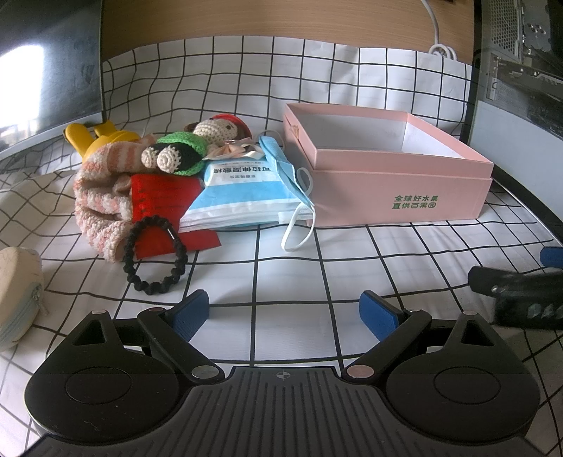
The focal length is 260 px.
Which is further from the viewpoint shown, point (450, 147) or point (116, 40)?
point (116, 40)

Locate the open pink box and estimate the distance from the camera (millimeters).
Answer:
[401, 192], 207 millimeters

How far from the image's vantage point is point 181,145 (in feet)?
0.74

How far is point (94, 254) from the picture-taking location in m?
0.19

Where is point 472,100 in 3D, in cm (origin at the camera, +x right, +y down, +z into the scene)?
(30.8, -21.8, 30.7)

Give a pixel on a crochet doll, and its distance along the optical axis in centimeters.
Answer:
(192, 146), 23.1 centimeters

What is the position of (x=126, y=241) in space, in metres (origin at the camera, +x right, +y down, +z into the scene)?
(-0.125, 0.006, 0.185)

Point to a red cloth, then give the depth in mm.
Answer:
[165,207], 207 mm

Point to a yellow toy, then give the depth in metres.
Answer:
(80, 136), 0.243 metres

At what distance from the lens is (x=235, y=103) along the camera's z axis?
35.3cm

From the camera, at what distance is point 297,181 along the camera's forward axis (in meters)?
0.20

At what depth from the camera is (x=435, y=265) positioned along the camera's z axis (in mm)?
186

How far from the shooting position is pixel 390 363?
6.4 centimetres

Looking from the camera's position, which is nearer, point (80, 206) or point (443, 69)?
point (80, 206)

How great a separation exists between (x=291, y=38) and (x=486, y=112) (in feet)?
1.07

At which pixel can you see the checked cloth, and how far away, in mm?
(292, 267), 185 mm

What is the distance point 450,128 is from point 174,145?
42.1 cm

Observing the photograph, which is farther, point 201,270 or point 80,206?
point 80,206

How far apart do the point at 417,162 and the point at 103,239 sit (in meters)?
0.27

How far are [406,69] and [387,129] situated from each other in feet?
0.35

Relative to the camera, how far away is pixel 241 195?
19.6cm

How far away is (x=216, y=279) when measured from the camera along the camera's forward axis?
0.18 m

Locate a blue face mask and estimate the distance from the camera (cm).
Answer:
[287, 172], 18.4 cm
